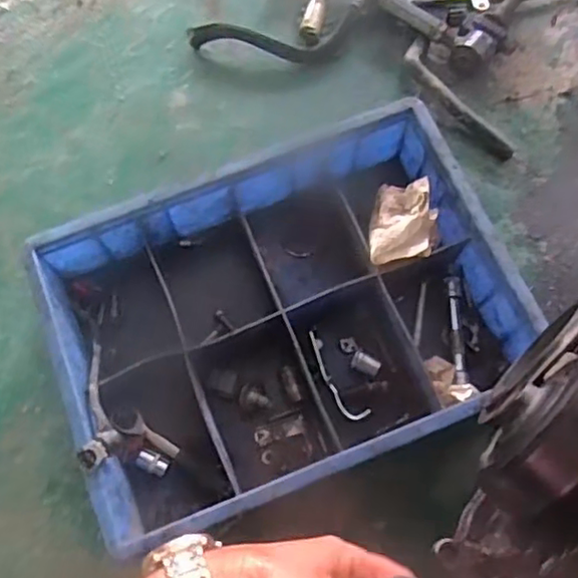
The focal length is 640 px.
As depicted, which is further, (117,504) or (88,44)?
(88,44)

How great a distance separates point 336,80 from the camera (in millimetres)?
801

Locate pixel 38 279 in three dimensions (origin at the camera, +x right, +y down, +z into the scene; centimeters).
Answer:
(-23.9, -0.9, 60.8)

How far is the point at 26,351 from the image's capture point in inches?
27.20

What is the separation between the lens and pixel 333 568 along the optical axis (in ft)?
1.101

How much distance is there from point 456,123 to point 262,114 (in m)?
0.230

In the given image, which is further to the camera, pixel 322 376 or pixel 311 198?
pixel 311 198

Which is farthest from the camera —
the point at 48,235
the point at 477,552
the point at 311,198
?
the point at 311,198

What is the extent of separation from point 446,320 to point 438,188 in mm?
138

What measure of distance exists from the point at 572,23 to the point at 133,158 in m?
0.565

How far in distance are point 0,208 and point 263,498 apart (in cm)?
45.7

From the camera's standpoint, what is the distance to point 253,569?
0.316 meters

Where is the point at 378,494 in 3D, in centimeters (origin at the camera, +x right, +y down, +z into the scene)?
(9.0, 20.6, 65.0)

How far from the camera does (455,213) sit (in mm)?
666

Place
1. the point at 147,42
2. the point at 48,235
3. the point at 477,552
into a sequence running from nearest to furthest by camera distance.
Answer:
the point at 477,552, the point at 48,235, the point at 147,42

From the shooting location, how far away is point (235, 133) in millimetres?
779

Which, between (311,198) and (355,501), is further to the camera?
(311,198)

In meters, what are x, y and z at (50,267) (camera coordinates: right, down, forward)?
(-0.247, -0.022, 0.662)

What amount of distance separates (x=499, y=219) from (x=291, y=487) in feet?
1.298

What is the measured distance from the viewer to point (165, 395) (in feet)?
2.180

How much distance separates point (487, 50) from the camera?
77.1 cm

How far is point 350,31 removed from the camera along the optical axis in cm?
81.1

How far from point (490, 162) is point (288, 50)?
28.1 centimetres
